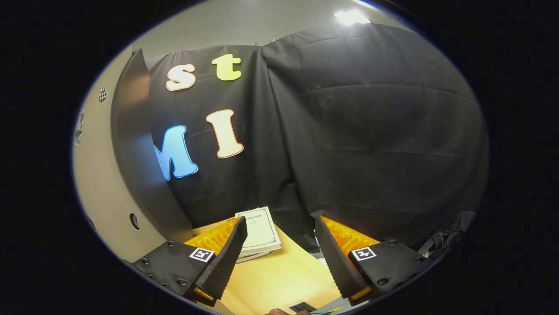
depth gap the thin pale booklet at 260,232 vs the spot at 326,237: 38.2 cm
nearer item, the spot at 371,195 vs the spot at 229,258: the spot at 229,258
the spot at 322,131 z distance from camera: 70.7 cm
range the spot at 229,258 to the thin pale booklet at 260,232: 47.2 cm
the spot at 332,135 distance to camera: 67.6 cm
